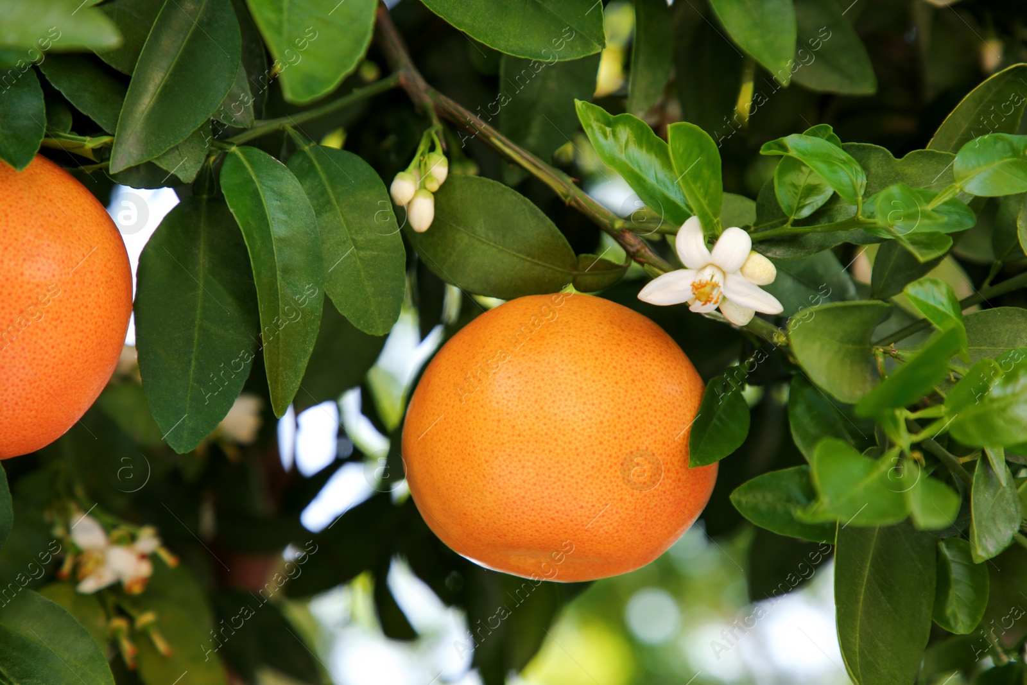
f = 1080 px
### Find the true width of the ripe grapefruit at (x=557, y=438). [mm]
115 millimeters

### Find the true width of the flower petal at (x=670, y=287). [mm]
11 millimeters

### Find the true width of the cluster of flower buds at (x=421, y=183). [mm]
19 millimeters

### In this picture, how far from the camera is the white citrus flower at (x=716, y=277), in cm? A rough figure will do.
38 centimeters

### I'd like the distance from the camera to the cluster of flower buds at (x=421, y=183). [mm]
434 millimeters

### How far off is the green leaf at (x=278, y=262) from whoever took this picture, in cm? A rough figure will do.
38 centimeters

